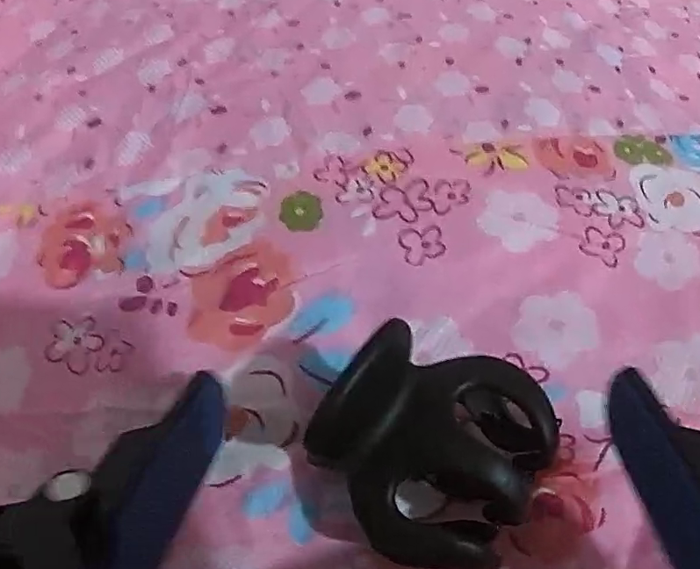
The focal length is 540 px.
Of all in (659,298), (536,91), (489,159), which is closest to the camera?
(659,298)

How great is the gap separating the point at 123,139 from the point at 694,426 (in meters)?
0.210

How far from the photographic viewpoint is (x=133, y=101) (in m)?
0.197

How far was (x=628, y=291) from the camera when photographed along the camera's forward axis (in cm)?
14.9

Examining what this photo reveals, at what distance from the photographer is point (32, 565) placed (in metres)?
0.055

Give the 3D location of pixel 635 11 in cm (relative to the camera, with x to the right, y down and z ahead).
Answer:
(16.0, -15.4, 24.9)

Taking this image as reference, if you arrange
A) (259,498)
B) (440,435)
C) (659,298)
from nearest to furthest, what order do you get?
(440,435) → (259,498) → (659,298)

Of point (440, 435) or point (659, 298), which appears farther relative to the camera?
point (659, 298)

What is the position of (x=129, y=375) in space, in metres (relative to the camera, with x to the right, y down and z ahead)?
(-0.060, 0.025, 0.137)

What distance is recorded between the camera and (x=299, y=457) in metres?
0.127

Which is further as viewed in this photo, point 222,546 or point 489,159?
point 489,159

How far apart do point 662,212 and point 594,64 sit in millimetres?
90

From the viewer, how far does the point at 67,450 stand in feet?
0.411

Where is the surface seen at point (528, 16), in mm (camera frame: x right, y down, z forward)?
(87, -133, 236)

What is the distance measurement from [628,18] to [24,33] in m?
0.328

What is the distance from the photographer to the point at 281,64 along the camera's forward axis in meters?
0.209

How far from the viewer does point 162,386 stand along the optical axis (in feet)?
0.446

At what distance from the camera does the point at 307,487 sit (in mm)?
123

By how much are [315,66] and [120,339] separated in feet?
0.433

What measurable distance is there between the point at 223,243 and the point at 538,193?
0.102 m

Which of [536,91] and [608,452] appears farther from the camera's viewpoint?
[536,91]

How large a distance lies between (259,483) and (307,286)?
0.056 m

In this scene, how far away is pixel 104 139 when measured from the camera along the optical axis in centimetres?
18.5
